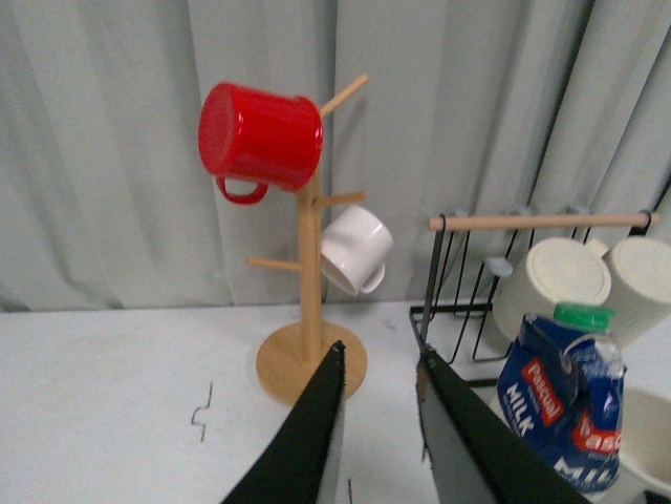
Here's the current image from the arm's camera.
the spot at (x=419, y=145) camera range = 42.2 cm
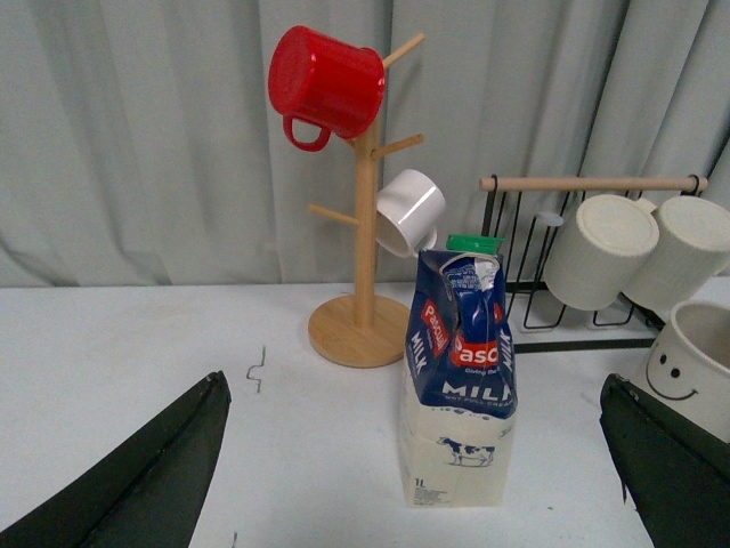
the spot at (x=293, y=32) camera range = 33.3 cm
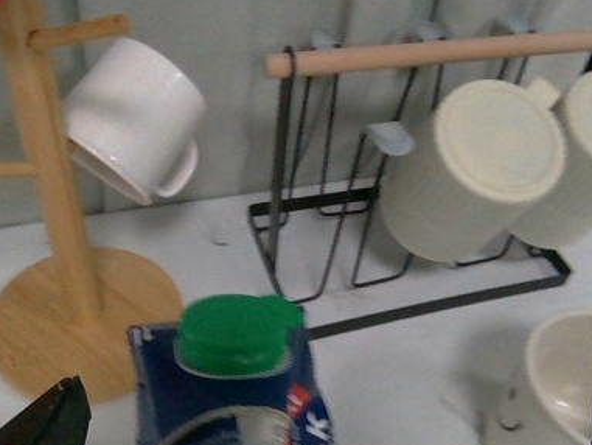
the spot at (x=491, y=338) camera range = 43.8 cm
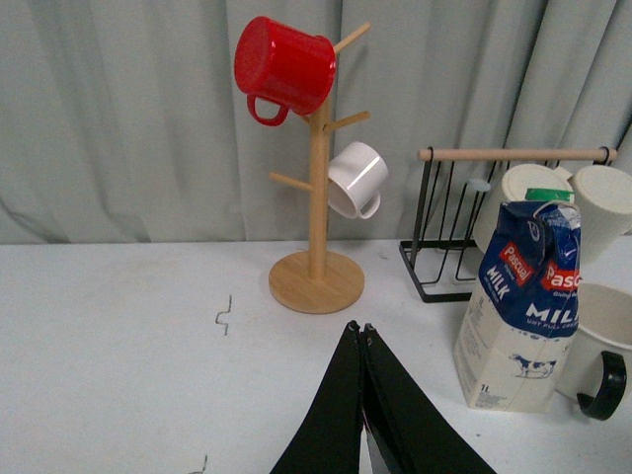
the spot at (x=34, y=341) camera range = 43.1 cm
